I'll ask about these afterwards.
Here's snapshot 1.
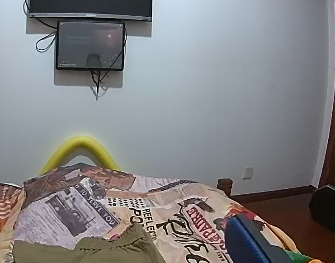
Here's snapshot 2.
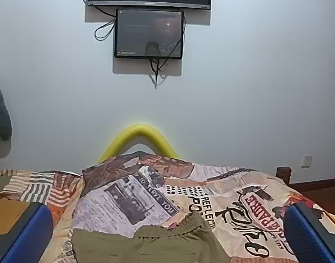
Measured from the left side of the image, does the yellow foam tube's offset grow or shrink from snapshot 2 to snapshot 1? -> shrink
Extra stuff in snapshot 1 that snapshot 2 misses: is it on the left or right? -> right
